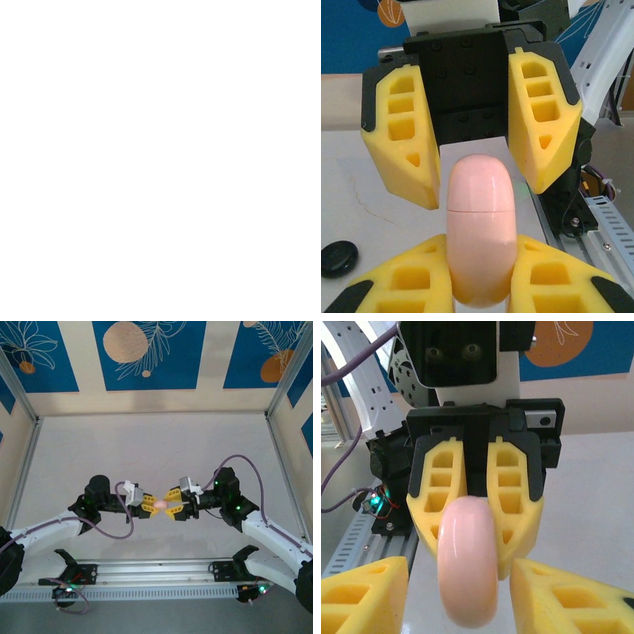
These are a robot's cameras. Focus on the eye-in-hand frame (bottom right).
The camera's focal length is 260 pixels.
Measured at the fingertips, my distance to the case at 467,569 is 2.0 cm.
